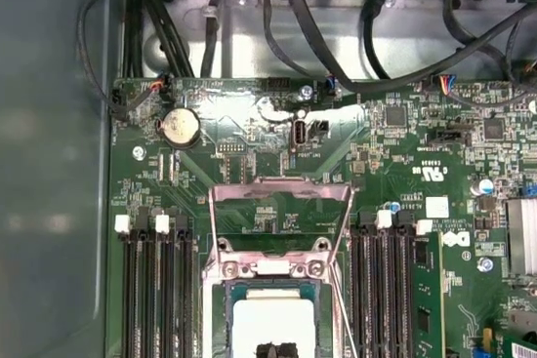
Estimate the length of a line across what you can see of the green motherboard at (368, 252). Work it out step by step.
Physical size ≈ 22.6 cm
Edge pixels: (108, 246), (510, 256)
Size in pixels = √((510 - 108)² + (256 - 246)²) = 402 px
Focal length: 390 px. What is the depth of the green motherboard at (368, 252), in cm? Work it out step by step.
Depth = focal length × physical size / size in pixels = 390 × 22.6 / 402 = 21.9 cm
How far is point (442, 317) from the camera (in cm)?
18.2
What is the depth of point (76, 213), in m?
0.181
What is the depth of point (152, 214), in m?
0.213
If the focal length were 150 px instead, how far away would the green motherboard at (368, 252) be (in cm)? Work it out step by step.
Depth = focal length × physical size / size in pixels = 150 × 22.6 / 402 = 8.4 cm
